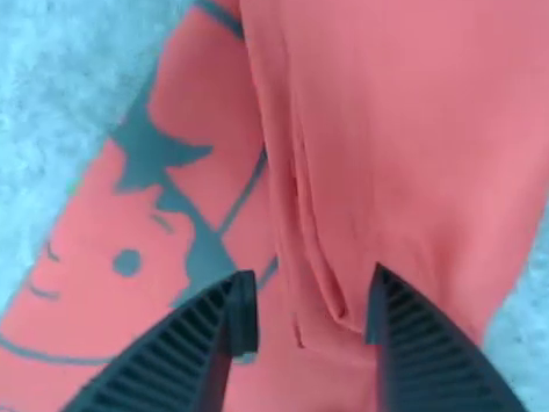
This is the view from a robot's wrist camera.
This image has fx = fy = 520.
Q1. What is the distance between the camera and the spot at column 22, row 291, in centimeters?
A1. Its depth is about 19.0 centimeters.

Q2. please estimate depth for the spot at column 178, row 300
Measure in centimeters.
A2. Roughly 17.9 centimeters from the viewpoint.

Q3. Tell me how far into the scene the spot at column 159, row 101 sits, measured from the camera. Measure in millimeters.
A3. Close to 169 millimeters.

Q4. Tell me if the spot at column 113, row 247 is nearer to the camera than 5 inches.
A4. Nope

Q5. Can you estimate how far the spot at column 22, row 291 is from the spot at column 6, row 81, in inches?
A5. approx 2.9 inches

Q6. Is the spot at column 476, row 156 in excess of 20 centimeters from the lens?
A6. Nope

